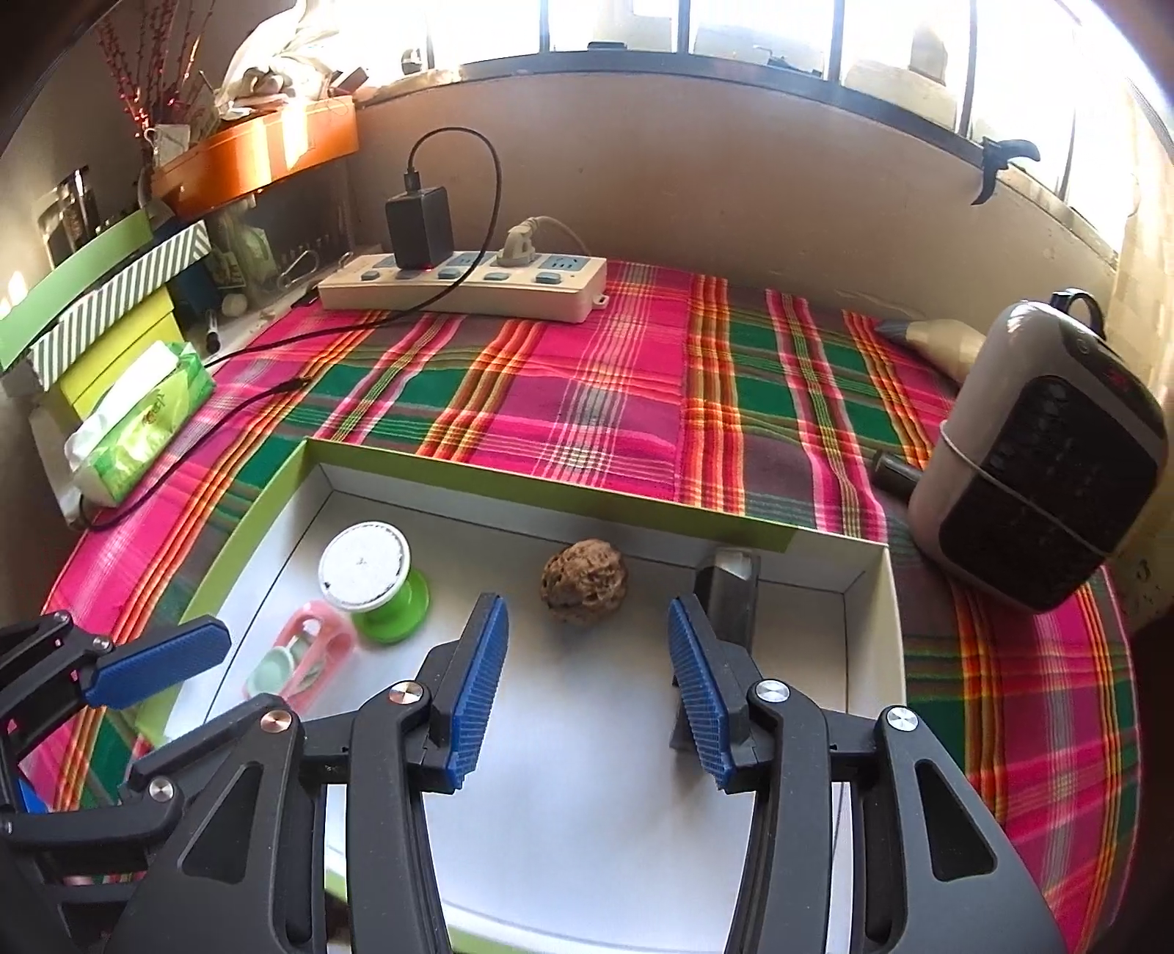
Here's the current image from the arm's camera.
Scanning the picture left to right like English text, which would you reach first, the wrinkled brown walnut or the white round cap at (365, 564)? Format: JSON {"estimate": "the white round cap"}
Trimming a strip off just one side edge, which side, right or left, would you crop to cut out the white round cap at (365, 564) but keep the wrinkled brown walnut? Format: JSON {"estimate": "left"}
